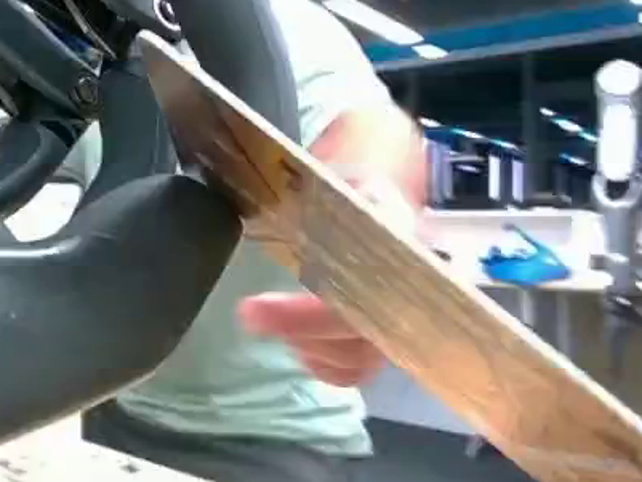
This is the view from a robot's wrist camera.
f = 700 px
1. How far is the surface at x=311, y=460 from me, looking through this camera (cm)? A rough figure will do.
85 centimeters
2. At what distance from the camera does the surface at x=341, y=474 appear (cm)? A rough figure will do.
89 centimeters
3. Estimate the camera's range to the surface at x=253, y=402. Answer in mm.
822 millimeters
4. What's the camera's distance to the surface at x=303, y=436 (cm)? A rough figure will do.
85 centimeters
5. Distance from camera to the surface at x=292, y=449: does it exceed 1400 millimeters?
no
